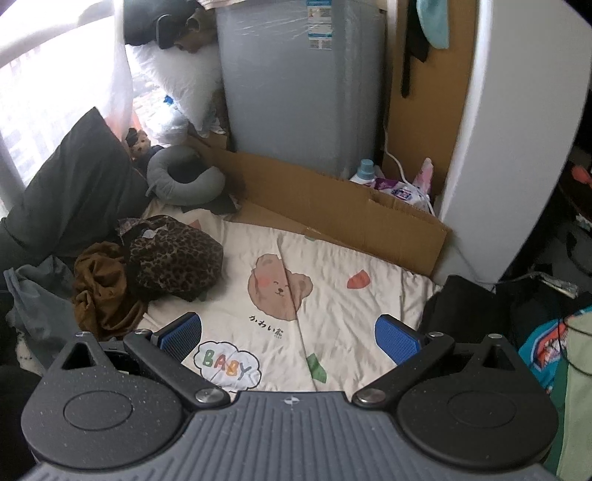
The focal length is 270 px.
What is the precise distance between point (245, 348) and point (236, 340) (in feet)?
0.108

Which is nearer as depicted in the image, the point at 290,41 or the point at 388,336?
the point at 388,336

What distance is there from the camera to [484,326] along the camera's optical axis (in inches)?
21.82

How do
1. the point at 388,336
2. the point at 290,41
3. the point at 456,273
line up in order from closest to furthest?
the point at 388,336 < the point at 290,41 < the point at 456,273

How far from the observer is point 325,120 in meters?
0.709

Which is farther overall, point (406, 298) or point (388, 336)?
point (406, 298)

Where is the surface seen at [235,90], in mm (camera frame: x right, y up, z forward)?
(-183, 505, 789)

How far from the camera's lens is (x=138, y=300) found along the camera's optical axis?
0.694 meters

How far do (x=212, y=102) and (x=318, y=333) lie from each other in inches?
31.70

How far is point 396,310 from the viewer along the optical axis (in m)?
0.664

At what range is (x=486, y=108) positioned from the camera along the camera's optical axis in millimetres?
390

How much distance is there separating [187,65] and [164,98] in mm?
331

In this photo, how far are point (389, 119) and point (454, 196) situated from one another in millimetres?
413

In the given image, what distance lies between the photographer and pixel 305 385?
551 mm

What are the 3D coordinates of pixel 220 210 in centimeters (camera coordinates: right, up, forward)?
(-25.4, 12.3, 97.4)

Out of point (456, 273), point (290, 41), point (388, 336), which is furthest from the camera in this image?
point (456, 273)

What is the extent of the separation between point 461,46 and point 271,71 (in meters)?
0.580

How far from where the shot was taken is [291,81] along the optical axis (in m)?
0.672

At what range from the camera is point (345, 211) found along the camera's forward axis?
79.3 centimetres

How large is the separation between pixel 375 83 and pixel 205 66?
559mm

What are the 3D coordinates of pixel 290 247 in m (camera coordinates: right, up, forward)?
(-0.001, -0.009, 0.853)

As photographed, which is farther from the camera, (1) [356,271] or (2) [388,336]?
(1) [356,271]

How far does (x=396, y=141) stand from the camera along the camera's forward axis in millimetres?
862
